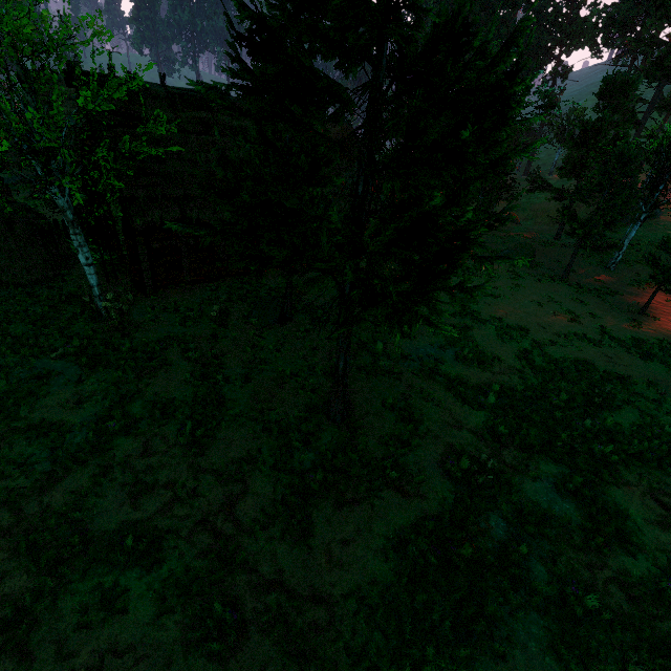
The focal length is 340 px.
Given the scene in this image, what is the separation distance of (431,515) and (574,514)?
3373 mm

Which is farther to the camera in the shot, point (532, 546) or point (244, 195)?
point (532, 546)

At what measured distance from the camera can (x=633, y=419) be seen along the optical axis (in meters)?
11.8

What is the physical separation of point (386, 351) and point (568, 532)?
783 cm

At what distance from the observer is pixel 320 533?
6863mm

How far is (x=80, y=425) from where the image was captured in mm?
8969

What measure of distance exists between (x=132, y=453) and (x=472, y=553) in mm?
8050

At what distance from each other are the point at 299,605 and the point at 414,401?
591cm

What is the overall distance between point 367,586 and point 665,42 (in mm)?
61454

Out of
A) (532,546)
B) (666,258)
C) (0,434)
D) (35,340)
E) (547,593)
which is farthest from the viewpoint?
(666,258)

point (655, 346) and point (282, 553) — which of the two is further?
point (655, 346)

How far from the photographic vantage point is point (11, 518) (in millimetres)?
6922

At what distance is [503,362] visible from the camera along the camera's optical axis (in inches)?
553

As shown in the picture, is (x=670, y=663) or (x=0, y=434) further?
(x=0, y=434)

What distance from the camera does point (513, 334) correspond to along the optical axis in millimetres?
16172

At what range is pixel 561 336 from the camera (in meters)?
16.7

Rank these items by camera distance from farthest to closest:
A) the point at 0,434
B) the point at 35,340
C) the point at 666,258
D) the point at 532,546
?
the point at 666,258 → the point at 35,340 → the point at 0,434 → the point at 532,546

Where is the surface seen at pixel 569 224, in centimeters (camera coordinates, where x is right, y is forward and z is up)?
(1746, 2500, 824)

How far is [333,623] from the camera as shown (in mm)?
5652

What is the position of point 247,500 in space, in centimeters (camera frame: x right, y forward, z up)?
(-193, 740, -364)

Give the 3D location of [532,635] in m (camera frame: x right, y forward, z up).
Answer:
(3.34, 5.71, -5.11)

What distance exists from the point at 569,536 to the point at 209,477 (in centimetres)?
807

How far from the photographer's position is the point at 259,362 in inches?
457
